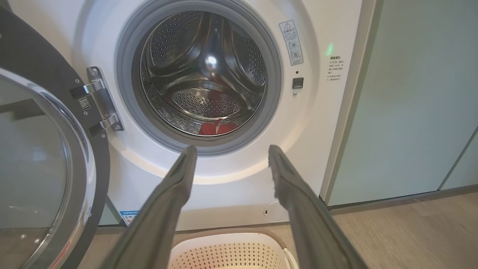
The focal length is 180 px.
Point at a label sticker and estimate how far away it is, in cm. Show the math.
Position in the image: (288, 26)
Edges: (286, 21), (298, 63)
Span in pixels = √((298 − 286)² + (63 − 21)²) = 44 px
Actual span ≈ 7.9 cm
Depth = focal length × actual span / span in pixels = 180 × 7.9 / 44 = 32.3 cm
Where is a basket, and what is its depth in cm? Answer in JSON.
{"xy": [228, 249], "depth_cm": 46.9}
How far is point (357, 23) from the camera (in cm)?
31.4
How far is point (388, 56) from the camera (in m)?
0.352
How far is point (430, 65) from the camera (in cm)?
36.7
